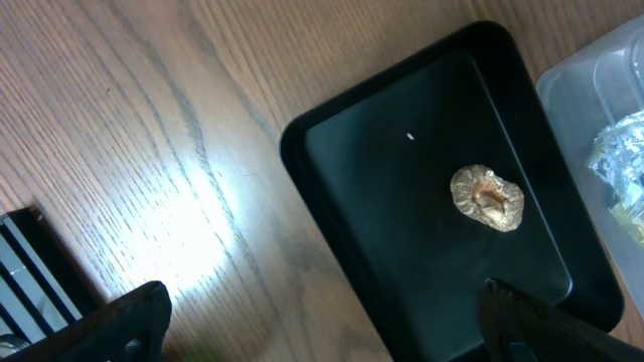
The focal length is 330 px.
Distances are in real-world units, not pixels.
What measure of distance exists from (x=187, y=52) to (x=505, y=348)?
0.906 feet

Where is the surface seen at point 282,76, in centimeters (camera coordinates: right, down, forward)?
(-3.4, -8.5, 26.5)

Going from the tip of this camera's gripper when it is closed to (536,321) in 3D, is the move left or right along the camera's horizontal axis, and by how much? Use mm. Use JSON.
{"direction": "right", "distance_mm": 47}

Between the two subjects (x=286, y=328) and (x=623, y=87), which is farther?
(x=286, y=328)

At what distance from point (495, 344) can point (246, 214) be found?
22.2 cm

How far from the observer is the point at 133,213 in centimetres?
27.3

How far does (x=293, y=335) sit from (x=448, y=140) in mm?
219

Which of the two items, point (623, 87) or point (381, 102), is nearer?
point (623, 87)

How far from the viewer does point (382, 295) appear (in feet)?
0.957

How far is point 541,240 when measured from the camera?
11.50 inches

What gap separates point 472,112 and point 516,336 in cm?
23.0

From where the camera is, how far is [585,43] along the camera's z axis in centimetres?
27.4

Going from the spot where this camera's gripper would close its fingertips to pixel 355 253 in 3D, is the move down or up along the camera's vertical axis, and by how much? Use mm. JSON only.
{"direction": "down", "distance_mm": 29}

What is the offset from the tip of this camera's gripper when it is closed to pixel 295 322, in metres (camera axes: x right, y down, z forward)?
(-0.025, 0.093, 0.197)

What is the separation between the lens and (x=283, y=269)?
28.6cm

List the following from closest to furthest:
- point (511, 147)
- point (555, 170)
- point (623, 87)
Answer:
point (623, 87), point (555, 170), point (511, 147)

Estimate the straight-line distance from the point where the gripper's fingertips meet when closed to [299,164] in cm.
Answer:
18.2

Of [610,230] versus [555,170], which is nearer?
[555,170]

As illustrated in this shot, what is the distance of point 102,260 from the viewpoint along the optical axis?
27.7 centimetres

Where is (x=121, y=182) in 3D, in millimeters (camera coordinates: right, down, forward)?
(-169, 1, 269)

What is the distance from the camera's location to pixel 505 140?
10.94 inches

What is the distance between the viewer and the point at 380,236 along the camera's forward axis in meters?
0.284

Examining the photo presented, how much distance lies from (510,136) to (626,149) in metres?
0.091

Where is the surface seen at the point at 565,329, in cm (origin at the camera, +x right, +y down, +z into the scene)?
(4.7, 2.9, 6.4)

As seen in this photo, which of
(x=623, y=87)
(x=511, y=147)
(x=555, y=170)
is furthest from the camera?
(x=511, y=147)

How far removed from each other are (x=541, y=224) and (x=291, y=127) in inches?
9.38

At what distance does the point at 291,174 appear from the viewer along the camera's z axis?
9.77 inches
